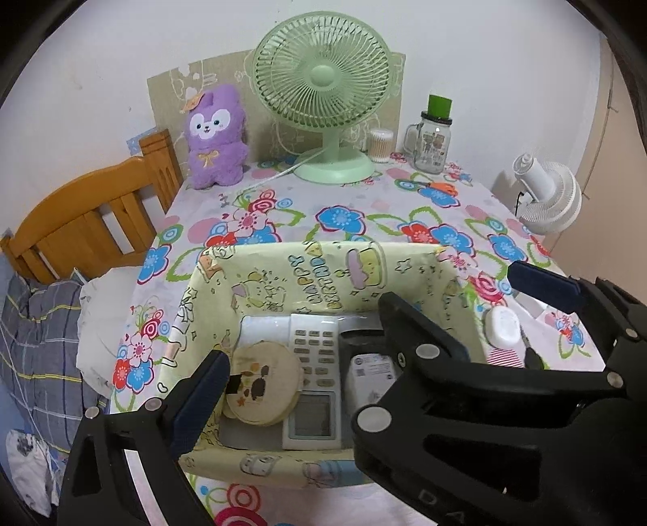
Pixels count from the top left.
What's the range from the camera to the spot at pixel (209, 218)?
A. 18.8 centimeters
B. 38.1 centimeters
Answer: B. 38.1 centimeters
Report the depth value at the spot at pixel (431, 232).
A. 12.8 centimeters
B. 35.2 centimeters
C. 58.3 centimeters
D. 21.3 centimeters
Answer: B. 35.2 centimeters
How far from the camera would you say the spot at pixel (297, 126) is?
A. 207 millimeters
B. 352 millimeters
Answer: B. 352 millimeters
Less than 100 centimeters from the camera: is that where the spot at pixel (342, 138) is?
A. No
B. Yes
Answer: B. Yes
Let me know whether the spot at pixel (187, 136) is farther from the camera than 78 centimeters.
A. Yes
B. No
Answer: B. No
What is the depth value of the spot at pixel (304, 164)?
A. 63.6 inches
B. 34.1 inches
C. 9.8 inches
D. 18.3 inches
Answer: D. 18.3 inches
